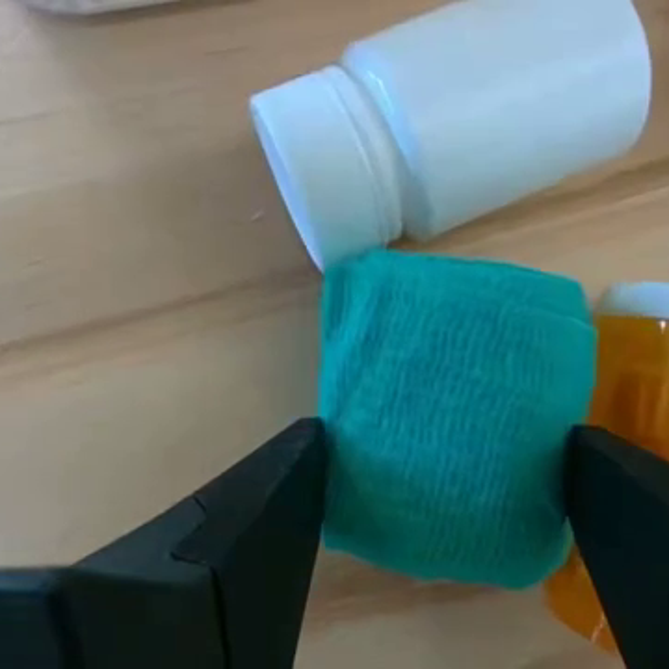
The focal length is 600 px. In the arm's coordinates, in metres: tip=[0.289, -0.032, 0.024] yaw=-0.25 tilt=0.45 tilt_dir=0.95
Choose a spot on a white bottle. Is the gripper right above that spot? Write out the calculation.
White bottle: at (485, 99)
Spot straight below the gripper: (445, 446)
Gap right in the image: about 0.007 m
Gap up in the image: about 0.064 m
Image right, in the arm's axes = (cos(yaw), sin(yaw)) = (cos(-0.25), sin(-0.25)) = (0.969, -0.247)
Image up, in the arm's axes = (-sin(yaw), cos(yaw)) = (0.247, 0.969)
Move = gap right * image right + gap up * image up = 0.007 * (0.969, -0.247) + 0.064 * (0.247, 0.969) = (0.023, 0.060) m
Goal = tip + move = (0.289, -0.032) + (0.023, 0.060) = (0.312, 0.028) m
Distance to move = sqrt(0.023^2 + 0.060^2) = 0.064 m
Lined up (within 0.02 m)? 0.064 >= 0.02, so no
